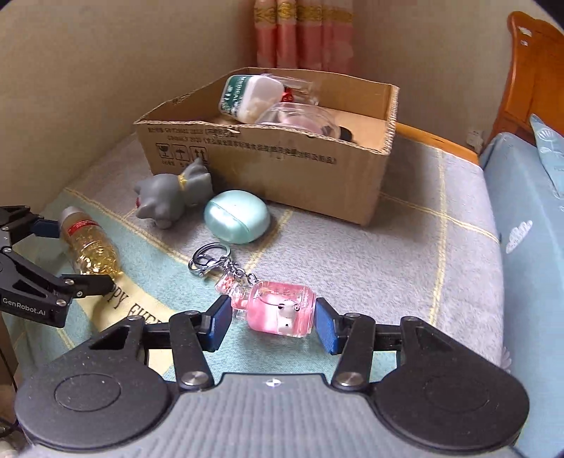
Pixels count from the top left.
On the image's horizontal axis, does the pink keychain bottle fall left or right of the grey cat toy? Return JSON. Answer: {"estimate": "right"}
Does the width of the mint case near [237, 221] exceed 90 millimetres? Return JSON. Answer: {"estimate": false}
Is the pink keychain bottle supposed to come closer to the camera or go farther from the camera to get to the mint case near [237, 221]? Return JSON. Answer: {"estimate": "farther"}
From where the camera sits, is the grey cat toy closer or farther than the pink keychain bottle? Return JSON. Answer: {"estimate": "farther"}
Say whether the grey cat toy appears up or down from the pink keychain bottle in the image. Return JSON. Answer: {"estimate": "up"}
